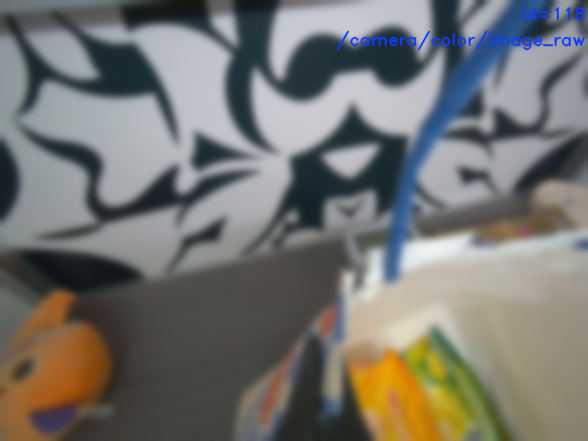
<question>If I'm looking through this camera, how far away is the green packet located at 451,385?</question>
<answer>Roughly 25.5cm.</answer>
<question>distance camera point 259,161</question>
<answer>Roughly 43.8cm.</answer>
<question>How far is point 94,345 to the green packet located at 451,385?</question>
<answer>Roughly 44.1cm.</answer>
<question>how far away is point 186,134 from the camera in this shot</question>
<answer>Roughly 38.9cm.</answer>
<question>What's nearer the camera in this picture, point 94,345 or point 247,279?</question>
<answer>Point 94,345.</answer>
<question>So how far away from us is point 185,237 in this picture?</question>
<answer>Roughly 51.0cm.</answer>
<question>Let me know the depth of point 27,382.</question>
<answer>Roughly 30.7cm.</answer>
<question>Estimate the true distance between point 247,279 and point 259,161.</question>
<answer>Roughly 21.0cm.</answer>
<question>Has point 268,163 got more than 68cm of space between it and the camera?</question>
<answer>No.</answer>
